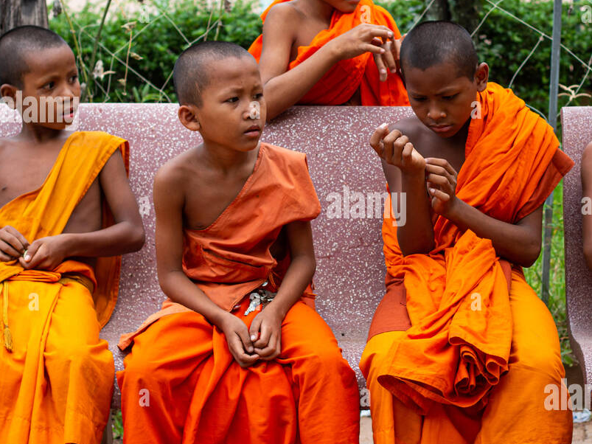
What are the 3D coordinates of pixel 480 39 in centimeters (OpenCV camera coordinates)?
(141, -140, 743)

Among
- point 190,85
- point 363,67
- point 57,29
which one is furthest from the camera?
point 57,29

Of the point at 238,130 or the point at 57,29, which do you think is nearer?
the point at 238,130

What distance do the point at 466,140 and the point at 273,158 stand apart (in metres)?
0.59

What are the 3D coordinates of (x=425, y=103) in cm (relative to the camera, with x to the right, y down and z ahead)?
(37, -34, 279)

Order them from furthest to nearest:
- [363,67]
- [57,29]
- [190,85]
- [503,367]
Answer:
[57,29]
[363,67]
[190,85]
[503,367]

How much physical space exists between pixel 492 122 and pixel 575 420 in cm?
156

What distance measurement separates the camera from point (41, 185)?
3079 millimetres

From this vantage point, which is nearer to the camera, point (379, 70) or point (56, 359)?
point (56, 359)

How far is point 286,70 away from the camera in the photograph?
3.42m

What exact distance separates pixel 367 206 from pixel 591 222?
2.52ft

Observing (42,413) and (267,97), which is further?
(267,97)

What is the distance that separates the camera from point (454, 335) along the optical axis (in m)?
2.48

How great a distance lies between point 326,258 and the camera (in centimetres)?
325

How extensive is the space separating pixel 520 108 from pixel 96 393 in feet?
4.87

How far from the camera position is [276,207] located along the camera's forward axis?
2.87 metres

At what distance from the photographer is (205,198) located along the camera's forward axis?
114 inches

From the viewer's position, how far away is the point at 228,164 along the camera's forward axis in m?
2.91

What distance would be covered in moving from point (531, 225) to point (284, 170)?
0.76 m

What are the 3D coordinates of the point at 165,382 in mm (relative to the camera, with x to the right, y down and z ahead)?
(-338, 417, 2560)

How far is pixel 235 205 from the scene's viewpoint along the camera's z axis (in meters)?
2.87

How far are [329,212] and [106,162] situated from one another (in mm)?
744

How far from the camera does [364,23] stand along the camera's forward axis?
3428mm
